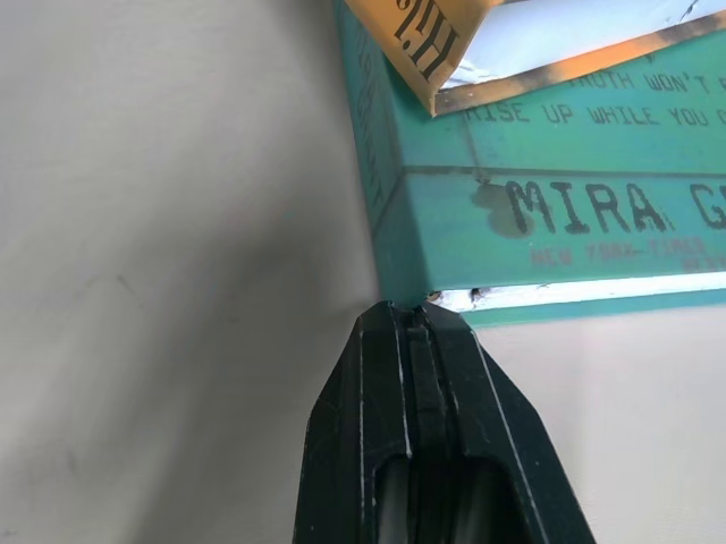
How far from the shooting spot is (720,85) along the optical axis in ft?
0.410

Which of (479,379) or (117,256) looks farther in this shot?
(117,256)

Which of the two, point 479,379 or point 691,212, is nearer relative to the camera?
point 479,379

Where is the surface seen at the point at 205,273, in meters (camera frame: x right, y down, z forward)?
(-0.038, 0.001, 0.111)

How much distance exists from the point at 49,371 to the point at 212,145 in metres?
0.071

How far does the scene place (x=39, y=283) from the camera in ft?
0.343

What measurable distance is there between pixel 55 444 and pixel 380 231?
8.6 centimetres

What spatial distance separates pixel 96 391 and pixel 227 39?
0.116 metres

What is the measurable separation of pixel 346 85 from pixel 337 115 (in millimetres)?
12

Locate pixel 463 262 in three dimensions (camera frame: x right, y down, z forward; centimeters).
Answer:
(2.1, -0.2, 8.7)

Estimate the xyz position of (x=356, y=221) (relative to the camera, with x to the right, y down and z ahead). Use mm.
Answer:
(0, -14, 123)

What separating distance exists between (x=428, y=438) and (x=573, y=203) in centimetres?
6.7

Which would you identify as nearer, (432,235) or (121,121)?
(432,235)

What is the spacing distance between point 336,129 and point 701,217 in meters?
0.098

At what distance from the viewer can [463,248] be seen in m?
0.089

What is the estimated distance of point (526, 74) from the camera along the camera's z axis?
0.107 m

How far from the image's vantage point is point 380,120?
0.103 meters

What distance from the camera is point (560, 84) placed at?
11.2 cm

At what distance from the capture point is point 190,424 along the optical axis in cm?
9.6

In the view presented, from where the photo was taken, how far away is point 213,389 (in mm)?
100

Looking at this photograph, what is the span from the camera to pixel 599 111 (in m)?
0.111
